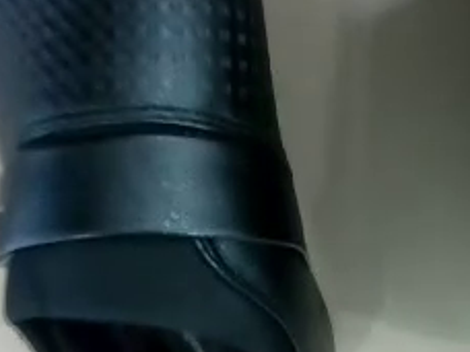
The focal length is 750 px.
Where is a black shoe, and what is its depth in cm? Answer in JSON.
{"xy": [165, 301], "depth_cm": 15.6}
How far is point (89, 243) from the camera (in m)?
0.154
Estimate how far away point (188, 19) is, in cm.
16.3
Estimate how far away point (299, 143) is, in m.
0.236
